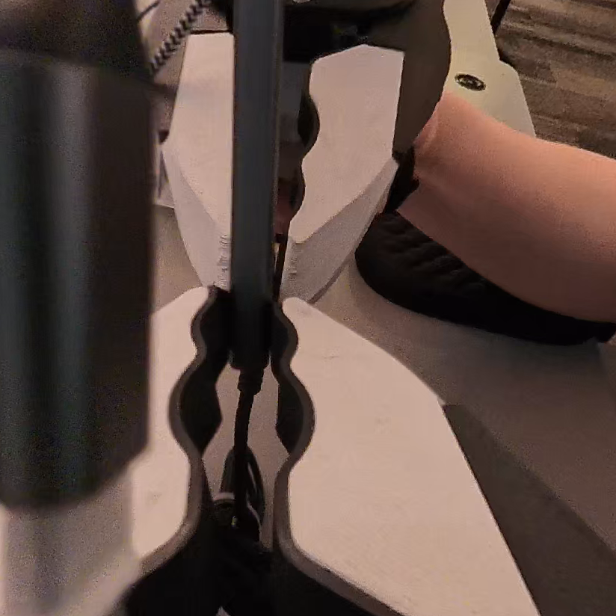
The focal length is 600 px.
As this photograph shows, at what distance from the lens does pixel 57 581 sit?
0.191ft

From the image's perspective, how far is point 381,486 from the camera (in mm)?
80

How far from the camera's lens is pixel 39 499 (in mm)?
53

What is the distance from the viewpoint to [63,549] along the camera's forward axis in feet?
0.186

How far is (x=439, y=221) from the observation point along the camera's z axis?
0.373 m

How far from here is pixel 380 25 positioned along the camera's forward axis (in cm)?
19.3

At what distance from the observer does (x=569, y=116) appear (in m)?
2.363

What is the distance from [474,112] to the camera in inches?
13.88

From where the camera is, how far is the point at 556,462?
0.377 metres
